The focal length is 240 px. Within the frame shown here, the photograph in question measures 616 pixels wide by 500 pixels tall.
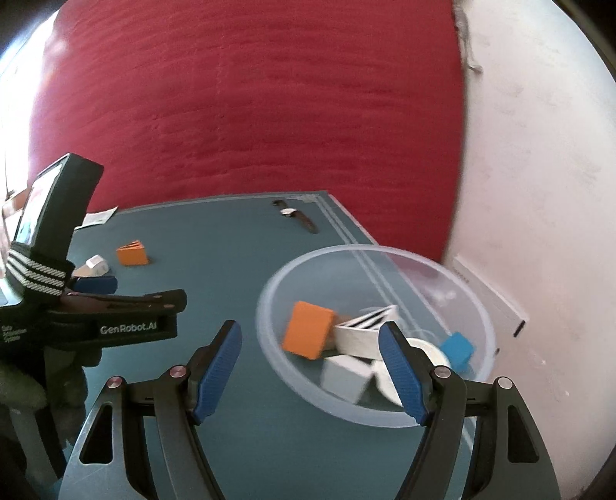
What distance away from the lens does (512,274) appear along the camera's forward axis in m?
0.53

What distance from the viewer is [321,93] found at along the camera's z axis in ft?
1.71

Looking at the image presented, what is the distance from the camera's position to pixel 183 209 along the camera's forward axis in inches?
20.50

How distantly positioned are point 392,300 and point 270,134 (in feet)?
1.73

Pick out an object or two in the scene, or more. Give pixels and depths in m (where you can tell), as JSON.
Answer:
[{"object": "clear plastic bowl", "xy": [477, 308]}, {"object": "white round lid", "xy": [437, 356], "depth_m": 0.162}, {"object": "small blue block", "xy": [458, 348], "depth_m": 0.166}, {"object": "orange block", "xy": [308, 335], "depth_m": 0.180}]

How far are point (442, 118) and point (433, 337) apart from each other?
0.74 metres

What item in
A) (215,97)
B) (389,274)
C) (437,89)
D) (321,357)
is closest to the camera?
(321,357)

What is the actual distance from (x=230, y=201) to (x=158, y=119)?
34.0 cm

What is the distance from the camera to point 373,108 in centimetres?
55.7

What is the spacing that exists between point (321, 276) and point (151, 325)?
197 mm

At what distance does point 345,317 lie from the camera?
0.739 ft

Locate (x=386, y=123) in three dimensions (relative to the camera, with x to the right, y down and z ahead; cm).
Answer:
(22.9, -40.4, 58.3)

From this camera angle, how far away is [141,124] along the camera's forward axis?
0.47 m

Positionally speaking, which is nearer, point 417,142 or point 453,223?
point 417,142

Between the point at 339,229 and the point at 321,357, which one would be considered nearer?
the point at 321,357

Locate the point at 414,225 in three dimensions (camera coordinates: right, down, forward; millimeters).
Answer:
(369, -125, 763)

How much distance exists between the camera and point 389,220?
735 millimetres

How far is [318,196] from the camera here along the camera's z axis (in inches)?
23.88
